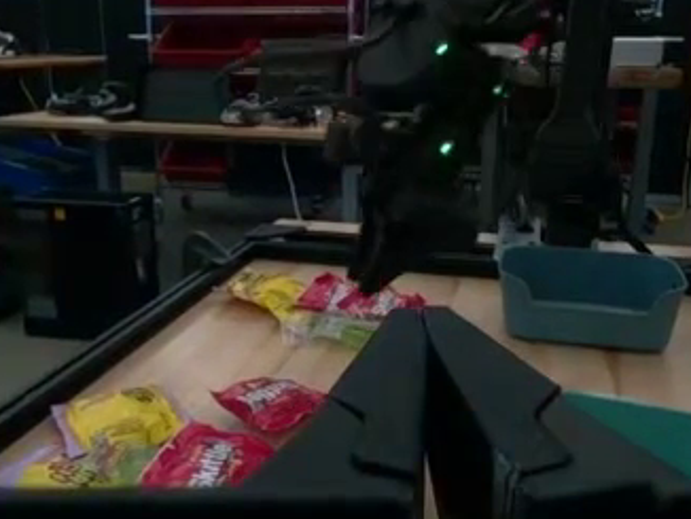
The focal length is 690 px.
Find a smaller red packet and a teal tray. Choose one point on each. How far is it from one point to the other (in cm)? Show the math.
Smaller red packet: at (272, 403), depth ≈ 45.8 cm
Teal tray: at (626, 282), depth ≈ 64.1 cm
Gap in the image plane ≈ 31.7 cm
Depth gap = 64.1 - 45.8 = 18.3 cm
Total distance = √(gap in the image plane² + depth gap²) = √(31.7² + 18.3²) = 36.6 cm
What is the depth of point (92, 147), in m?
3.229
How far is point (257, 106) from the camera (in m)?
2.719
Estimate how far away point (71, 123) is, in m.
2.784
